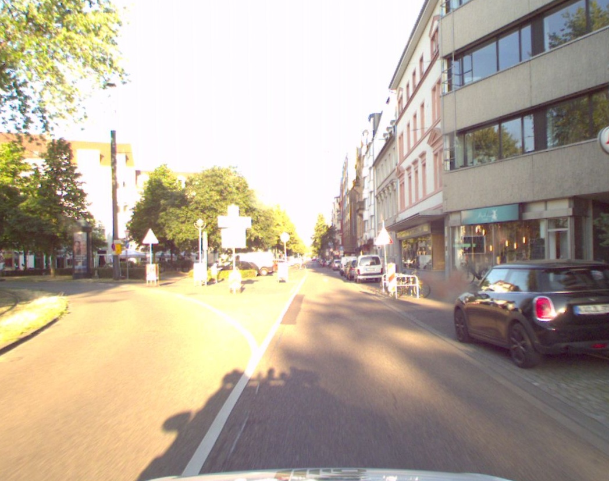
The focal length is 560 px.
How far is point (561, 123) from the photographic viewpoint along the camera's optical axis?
78.3 ft

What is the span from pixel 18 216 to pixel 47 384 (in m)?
46.9

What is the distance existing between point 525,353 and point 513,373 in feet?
1.07

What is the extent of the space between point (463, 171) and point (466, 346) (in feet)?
62.8

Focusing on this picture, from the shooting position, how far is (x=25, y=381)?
25.1 ft

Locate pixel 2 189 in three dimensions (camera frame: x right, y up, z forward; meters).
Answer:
(-28.53, 4.70, 54.09)

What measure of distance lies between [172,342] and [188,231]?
121ft

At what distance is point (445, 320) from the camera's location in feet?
44.5

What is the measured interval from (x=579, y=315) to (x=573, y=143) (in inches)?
700

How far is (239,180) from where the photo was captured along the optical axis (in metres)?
57.3

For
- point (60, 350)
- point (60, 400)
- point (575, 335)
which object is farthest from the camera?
point (60, 350)

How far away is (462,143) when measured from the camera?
29.0 meters

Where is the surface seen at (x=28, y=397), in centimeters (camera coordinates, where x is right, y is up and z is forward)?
(-324, -183, 665)

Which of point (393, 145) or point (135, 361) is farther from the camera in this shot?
point (393, 145)

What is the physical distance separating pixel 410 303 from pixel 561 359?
1079 cm

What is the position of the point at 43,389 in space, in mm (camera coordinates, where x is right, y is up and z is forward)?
(-3268, -1856, 7095)

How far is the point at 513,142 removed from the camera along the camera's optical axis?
28.5 metres

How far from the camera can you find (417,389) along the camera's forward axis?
6.52 m

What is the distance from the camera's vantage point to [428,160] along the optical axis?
112 feet

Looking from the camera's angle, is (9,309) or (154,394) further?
(9,309)

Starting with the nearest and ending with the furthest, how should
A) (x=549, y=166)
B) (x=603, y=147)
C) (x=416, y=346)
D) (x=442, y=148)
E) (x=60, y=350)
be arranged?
1. (x=416, y=346)
2. (x=60, y=350)
3. (x=603, y=147)
4. (x=549, y=166)
5. (x=442, y=148)

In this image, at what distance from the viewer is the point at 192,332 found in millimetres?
12153

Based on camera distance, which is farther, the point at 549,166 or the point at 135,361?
the point at 549,166
